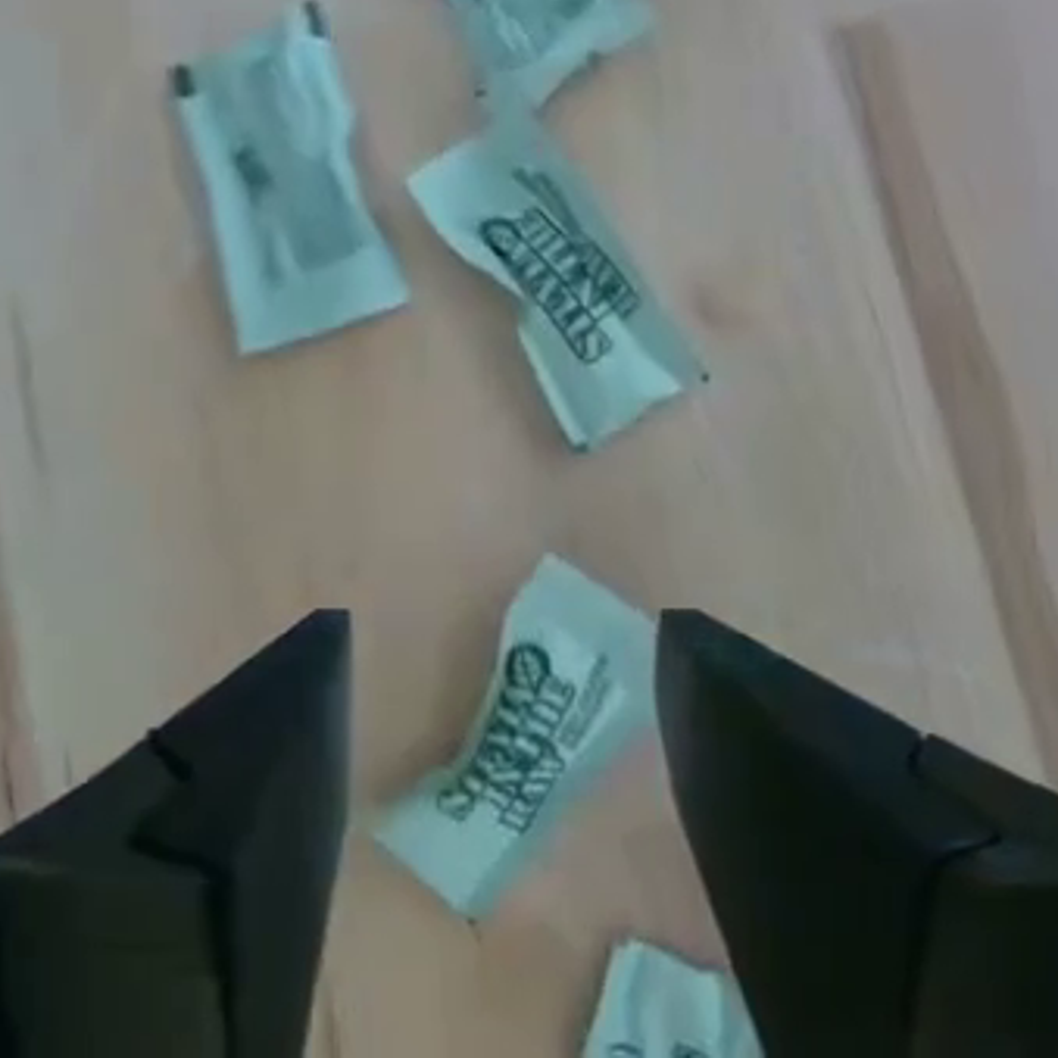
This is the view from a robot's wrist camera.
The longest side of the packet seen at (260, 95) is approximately 0.062 metres.
